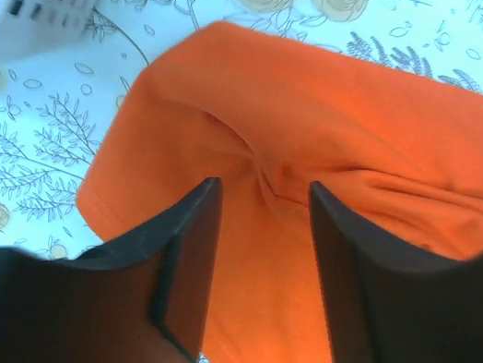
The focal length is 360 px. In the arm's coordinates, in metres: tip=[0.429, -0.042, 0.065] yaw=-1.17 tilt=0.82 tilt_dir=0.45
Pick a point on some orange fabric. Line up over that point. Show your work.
Orange fabric: at (460, 171)
Going straight down, the gripper lands at: (266, 177)
Error right in the image: about 0.098 m
Error up in the image: about 0.003 m
Image right, in the arm's axes = (cos(yaw), sin(yaw)) = (cos(-1.17), sin(-1.17)) = (0.390, -0.921)
Image up, in the arm's axes = (-sin(yaw), cos(yaw)) = (0.921, 0.390)
Move = error right * image right + error up * image up = 0.098 * (0.390, -0.921) + 0.003 * (0.921, 0.390) = (0.041, -0.089) m
New position = tip + move = (0.429, -0.042) + (0.041, -0.089) = (0.470, -0.131) m
Length of the move = sqrt(0.041^2 + (-0.089)^2) = 0.098 m
Already lined up (within 0.02 m)? 0.098 >= 0.02, so no
